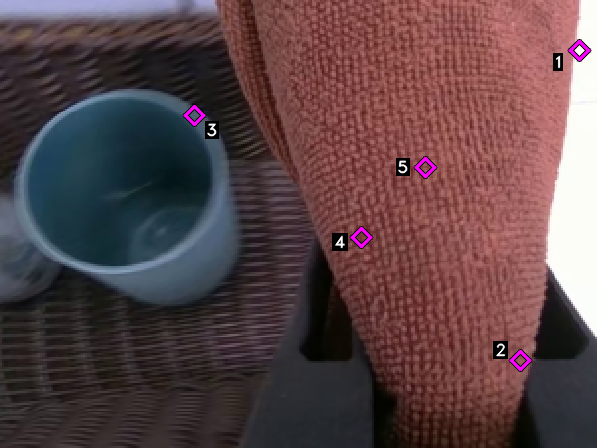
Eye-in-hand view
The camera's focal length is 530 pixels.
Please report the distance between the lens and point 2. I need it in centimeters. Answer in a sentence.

Measured from the camera, point 2 is 6.9 centimetres away.

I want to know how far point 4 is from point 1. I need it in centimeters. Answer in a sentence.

The direct distance between point 4 and point 1 works out to 29.2 centimetres.

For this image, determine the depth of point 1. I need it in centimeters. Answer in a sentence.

The range from the camera to point 1 is 29.2 centimetres.

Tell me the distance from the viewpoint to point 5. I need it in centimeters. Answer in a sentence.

The photo places point 5 at a depth of 6.8 centimetres.

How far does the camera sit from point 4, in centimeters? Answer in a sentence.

Looking through the camera, point 4 is about 7.2 centimetres away.

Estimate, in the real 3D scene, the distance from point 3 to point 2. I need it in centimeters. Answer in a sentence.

As the crow flies, point 3 to point 2 is 18.3 centimetres.

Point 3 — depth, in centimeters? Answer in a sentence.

The estimated depth of point 3 from the camera is 22.4 centimetres.

